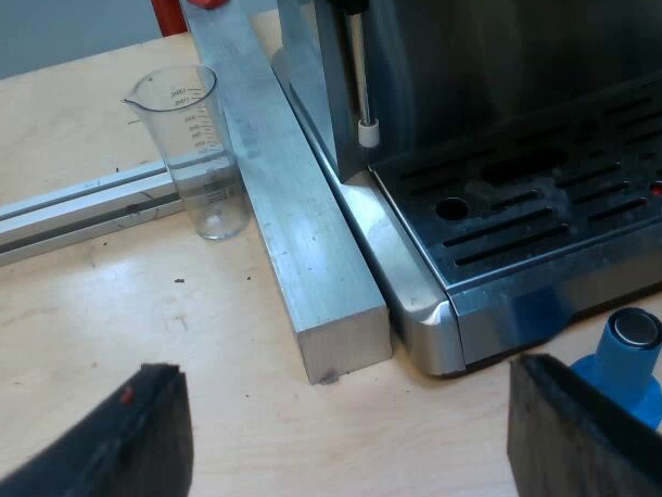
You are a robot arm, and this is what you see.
closer: the blue tamper at (628, 360) or point (634, 144): the blue tamper at (628, 360)
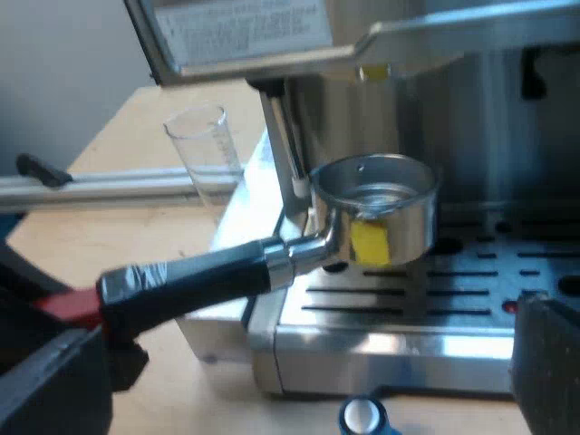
closer: point (85, 232) or the blue tamper at (362, 417): the blue tamper at (362, 417)
